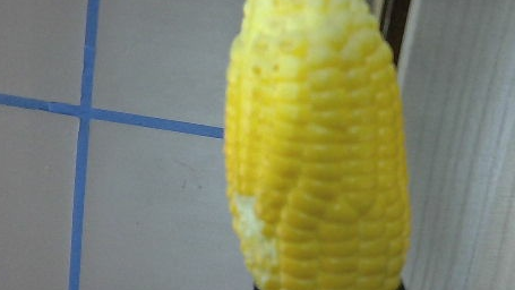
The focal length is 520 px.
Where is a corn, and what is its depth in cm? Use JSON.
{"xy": [316, 148], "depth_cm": 11.2}
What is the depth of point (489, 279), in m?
0.430
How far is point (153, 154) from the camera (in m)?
0.474
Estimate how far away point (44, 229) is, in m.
0.497
